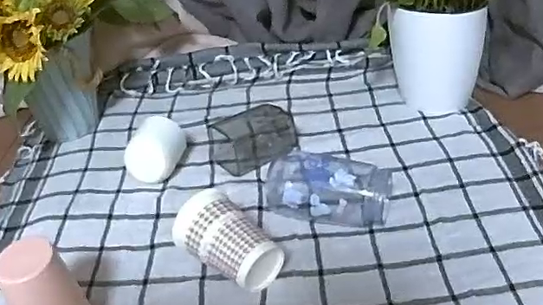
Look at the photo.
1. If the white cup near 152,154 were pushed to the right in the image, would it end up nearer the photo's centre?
yes
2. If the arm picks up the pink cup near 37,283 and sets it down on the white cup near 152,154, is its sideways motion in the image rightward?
yes
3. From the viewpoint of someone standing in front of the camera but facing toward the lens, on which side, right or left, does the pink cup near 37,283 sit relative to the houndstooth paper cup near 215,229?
right
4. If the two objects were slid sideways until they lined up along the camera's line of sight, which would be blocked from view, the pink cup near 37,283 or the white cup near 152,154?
the white cup
